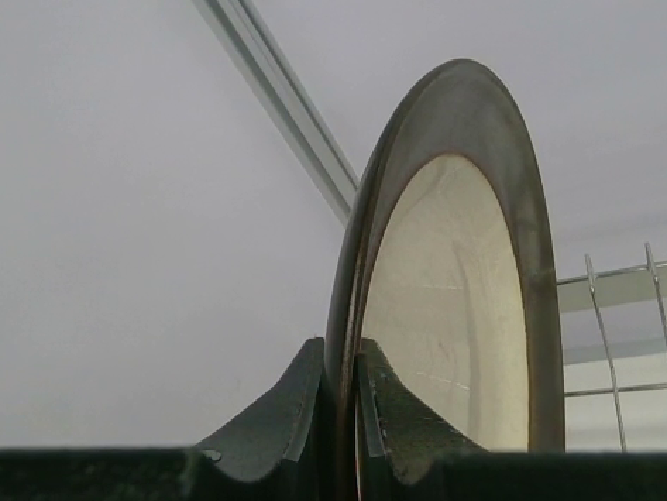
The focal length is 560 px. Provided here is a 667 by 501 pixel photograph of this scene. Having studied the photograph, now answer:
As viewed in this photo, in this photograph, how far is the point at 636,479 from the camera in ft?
0.103

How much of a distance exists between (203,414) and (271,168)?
225 millimetres

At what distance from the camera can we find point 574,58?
43.7cm

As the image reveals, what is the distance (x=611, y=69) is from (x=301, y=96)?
0.258 m

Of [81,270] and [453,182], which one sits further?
[81,270]

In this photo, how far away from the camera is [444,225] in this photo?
0.666 feet

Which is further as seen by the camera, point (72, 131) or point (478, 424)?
point (72, 131)

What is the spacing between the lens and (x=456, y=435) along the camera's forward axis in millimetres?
83

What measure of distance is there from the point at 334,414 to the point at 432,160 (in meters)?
0.108

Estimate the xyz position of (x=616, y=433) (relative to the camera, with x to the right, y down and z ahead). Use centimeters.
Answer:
(31.1, 20.1, 58.4)

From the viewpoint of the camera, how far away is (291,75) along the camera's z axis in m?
0.500

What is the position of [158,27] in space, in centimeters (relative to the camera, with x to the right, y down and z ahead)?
(-12.6, -16.0, 41.2)

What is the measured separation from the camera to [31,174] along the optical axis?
11.96 inches

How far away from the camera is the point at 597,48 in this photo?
0.428 metres

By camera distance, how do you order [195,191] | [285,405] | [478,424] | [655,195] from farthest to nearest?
[655,195]
[195,191]
[478,424]
[285,405]

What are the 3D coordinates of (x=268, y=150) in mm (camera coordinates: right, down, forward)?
(-57, -88, 497)

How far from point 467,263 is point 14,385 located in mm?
224

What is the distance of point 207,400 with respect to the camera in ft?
1.206

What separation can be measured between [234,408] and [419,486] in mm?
367

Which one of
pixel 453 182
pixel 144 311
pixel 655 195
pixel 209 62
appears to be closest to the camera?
pixel 453 182

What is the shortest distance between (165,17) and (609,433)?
59.0 cm

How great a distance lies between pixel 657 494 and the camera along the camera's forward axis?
0.031 metres

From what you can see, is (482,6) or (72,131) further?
(482,6)
